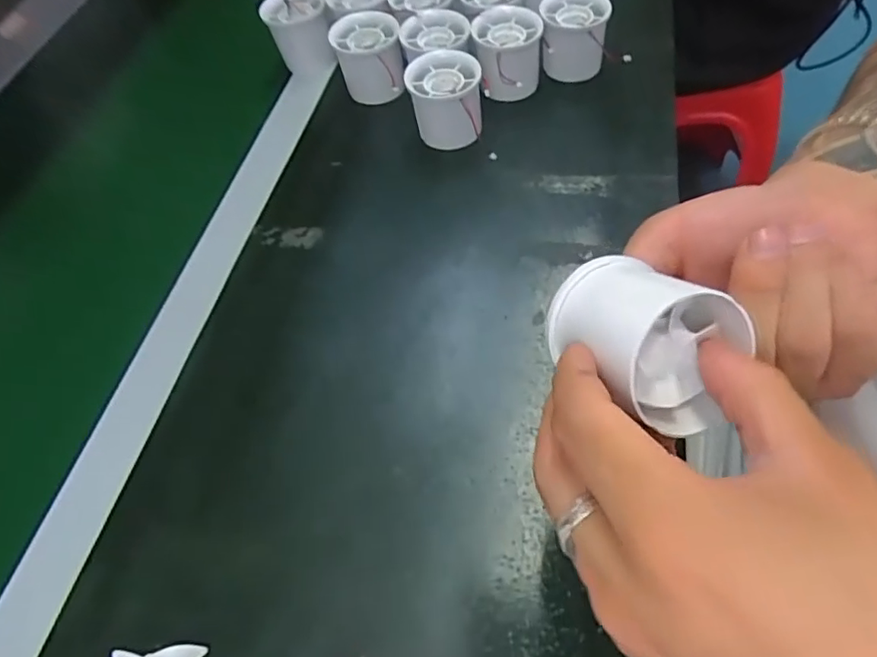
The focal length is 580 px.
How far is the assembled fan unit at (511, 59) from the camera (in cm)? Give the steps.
Edge pixels: (507, 5), (507, 102)
Actual span ≈ 8.1 cm
Span in the image = 102 - 5 = 97 px
Distance = focal length · actual span / span in the image = 580 · 8.1 / 97 = 48.4 cm
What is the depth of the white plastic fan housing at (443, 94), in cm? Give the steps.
Edge pixels: (442, 49), (442, 151)
Actual span ≈ 7.9 cm
Span in the image = 151 - 49 = 102 px
Distance = focal length · actual span / span in the image = 580 · 7.9 / 102 = 44.9 cm
